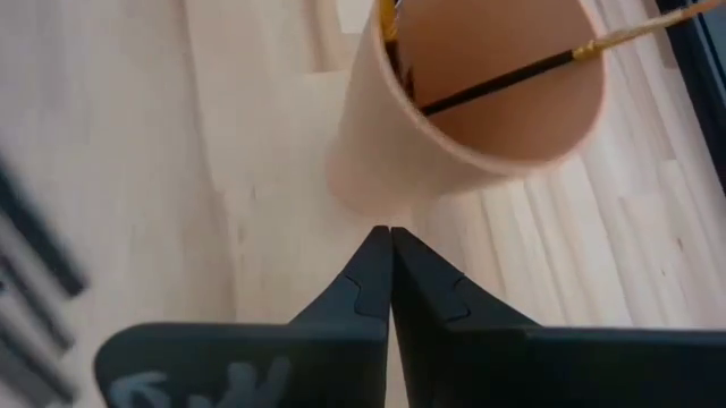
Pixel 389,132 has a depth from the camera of 11.1 cm.
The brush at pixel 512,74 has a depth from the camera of 12.6 cm.
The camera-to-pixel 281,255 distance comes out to 20.5 cm.
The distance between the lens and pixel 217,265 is 19.6 cm.
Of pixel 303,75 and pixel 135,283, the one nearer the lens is pixel 135,283.
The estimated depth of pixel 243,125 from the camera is 21.3 cm.
